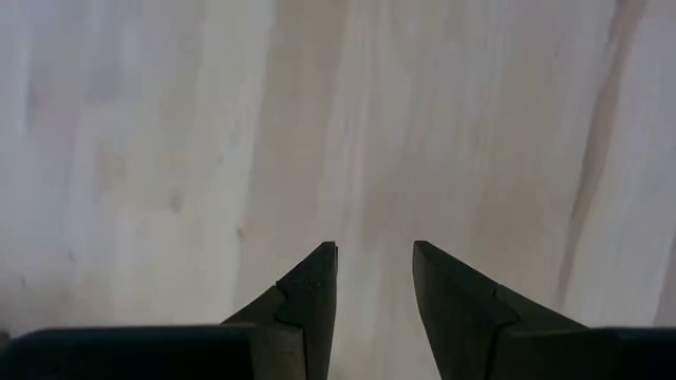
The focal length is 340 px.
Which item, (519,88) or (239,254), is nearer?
(519,88)

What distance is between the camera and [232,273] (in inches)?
8.77

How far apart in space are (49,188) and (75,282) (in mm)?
73

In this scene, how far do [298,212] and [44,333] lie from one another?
17.6cm

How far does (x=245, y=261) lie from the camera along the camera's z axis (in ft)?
0.72

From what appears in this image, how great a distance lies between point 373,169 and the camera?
0.20 meters

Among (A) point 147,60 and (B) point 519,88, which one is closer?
(B) point 519,88

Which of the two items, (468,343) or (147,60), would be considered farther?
(147,60)

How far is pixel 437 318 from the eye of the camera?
0.279 ft

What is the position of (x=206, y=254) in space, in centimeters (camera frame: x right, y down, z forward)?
(-8.9, 4.1, 22.6)

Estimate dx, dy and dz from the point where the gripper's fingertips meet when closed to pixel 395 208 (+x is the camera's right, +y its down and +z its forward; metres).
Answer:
(0.022, -0.010, 0.090)

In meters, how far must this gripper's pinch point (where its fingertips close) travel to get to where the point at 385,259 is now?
0.10

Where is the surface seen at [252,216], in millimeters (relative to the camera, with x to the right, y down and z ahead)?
(-56, 15, 218)

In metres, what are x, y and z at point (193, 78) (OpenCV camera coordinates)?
(-0.097, -0.075, 0.223)

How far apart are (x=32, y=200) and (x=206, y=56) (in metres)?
0.18

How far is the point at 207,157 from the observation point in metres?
0.22

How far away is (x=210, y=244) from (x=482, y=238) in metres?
0.17

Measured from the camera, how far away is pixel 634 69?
0.17 m

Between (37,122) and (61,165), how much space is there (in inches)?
1.49

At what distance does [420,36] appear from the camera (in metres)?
0.19

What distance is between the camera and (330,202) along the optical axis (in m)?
0.21

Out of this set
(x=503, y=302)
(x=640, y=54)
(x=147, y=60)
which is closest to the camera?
(x=503, y=302)

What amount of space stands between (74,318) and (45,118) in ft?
0.49

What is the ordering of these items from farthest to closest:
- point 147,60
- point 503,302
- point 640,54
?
1. point 147,60
2. point 640,54
3. point 503,302

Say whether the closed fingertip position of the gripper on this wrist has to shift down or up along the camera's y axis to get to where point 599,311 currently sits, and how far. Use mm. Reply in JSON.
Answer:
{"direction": "down", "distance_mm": 44}

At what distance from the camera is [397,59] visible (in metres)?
0.20

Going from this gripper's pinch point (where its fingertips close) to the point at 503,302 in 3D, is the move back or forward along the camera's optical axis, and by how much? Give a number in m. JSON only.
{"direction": "back", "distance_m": 0.043}
